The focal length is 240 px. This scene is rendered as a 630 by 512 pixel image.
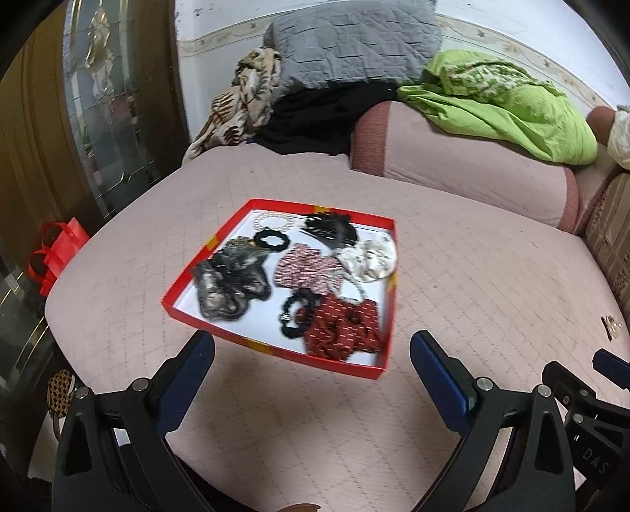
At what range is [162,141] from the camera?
87.7 centimetres

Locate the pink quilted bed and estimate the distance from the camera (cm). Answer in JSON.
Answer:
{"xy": [472, 284], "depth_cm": 32.2}

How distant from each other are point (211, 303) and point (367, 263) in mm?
188

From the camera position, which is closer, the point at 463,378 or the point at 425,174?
the point at 463,378

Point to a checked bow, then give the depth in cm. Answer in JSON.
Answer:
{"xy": [303, 268], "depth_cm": 28.5}

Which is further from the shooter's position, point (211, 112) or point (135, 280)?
point (211, 112)

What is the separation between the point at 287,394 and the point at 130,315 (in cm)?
24.8

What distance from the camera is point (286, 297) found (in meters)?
0.292

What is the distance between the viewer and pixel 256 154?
26.74 inches

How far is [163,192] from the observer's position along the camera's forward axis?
56.6 cm

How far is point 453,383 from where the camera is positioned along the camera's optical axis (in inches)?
2.63

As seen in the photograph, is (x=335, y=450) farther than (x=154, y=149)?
No

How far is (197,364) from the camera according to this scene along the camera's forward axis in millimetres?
87

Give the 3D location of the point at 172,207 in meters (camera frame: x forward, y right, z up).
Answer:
(0.493, -0.333, 0.133)

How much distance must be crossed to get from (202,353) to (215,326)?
0.519 ft

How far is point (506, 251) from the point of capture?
0.376m

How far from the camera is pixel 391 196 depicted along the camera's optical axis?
0.515 m

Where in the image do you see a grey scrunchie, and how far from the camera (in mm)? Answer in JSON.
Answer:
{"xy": [228, 284], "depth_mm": 258}

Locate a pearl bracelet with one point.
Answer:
(273, 221)

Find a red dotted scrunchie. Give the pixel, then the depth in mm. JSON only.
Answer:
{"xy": [342, 331], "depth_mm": 221}

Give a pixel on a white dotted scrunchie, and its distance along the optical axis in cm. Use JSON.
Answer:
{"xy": [370, 256], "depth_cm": 29.5}

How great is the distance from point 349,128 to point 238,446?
769 mm

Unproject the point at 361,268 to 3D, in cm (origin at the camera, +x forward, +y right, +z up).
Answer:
(30.6, 6.1, -0.5)
